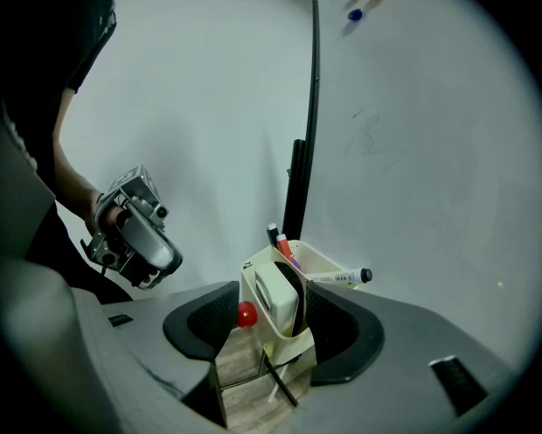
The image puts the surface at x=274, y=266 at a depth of 12.9 cm.
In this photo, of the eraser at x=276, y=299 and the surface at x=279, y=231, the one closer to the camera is the eraser at x=276, y=299.
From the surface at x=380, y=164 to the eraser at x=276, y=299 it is 15.7 cm.
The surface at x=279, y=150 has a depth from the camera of 66.8 cm.
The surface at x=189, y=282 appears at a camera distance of 59.1 cm.
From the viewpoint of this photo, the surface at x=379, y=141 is 10.0 cm away.
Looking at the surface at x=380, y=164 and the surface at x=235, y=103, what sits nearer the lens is the surface at x=380, y=164.
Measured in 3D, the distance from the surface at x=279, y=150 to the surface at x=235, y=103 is 31.7 cm.
